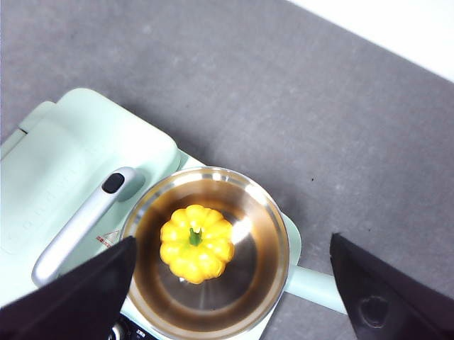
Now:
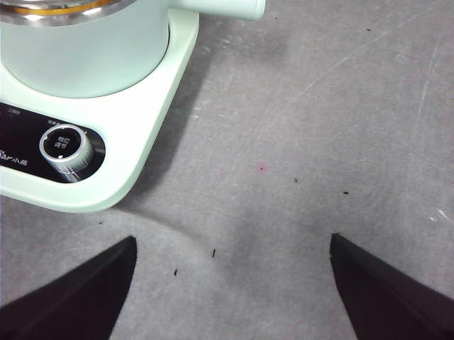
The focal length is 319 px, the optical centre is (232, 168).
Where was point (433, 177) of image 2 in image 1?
out of view
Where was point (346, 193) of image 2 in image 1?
out of view
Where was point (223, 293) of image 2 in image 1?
out of view
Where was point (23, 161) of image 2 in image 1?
out of view
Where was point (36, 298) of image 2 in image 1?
on the gripper
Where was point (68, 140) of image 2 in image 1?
out of view
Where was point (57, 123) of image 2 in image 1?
out of view
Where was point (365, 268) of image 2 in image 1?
on the gripper
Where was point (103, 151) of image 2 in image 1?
out of view
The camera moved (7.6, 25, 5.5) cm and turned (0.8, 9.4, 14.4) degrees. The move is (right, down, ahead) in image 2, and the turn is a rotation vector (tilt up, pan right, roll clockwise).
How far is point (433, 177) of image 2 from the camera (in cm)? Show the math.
Same point in image 1: out of view, so can't triangulate
Estimated depth ≈ 35.0 cm
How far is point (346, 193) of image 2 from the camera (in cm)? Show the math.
Same point in image 1: out of view, so can't triangulate
Estimated depth ≈ 33.0 cm
